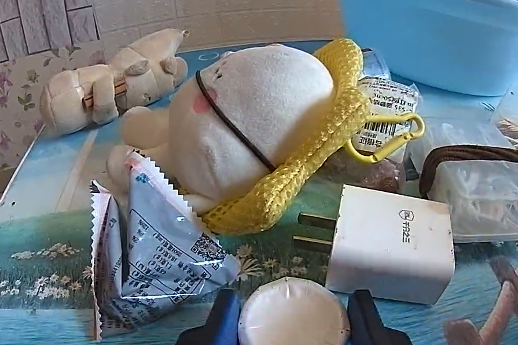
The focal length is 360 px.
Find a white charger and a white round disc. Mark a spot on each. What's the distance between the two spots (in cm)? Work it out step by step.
White charger: at (393, 243), depth ≈ 11.9 cm
White round disc: at (294, 329), depth ≈ 11.4 cm
Gap in the image plane ≈ 4.5 cm
Depth gap = 11.9 − 11.4 = 0.5 cm
Distance = √(gap in the image plane² + depth gap²) = √(4.5² + 0.5²) = 4.5 cm
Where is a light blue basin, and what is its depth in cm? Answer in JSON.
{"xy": [422, 11], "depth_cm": 20.2}
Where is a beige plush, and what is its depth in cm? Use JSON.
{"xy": [146, 69], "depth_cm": 20.9}
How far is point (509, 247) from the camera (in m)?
0.149
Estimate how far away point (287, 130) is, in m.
0.127
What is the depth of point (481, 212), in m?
0.131
